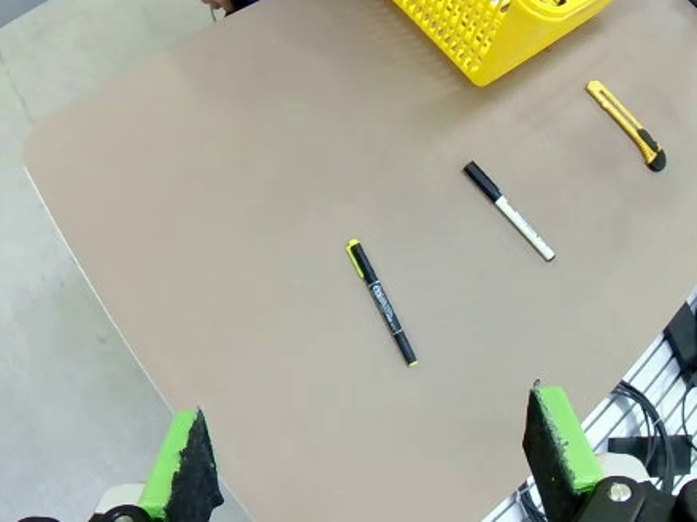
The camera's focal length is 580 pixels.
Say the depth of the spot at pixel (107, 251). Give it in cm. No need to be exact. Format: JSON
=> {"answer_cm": 52}
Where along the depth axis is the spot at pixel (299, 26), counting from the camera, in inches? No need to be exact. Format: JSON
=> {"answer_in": 25}
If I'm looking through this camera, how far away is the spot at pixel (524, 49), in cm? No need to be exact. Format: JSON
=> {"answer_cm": 59}
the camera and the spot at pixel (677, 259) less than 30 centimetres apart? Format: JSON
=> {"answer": false}
